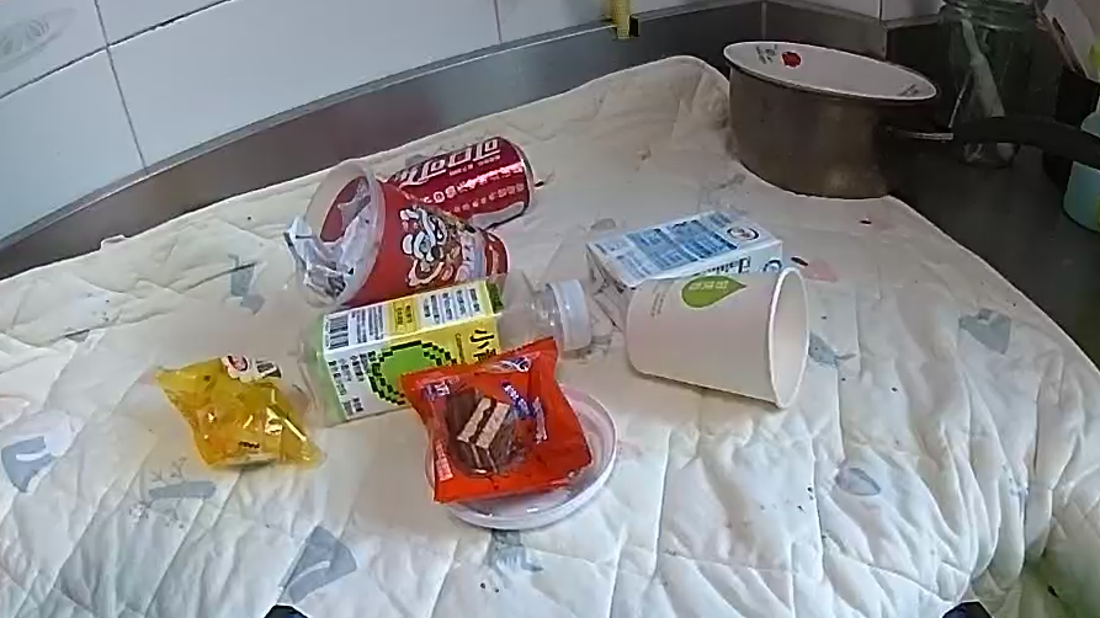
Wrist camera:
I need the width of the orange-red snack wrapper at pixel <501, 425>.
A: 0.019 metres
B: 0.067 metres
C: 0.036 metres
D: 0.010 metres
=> B
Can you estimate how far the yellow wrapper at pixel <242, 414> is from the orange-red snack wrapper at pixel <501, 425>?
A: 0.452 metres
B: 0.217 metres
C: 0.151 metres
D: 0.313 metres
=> C
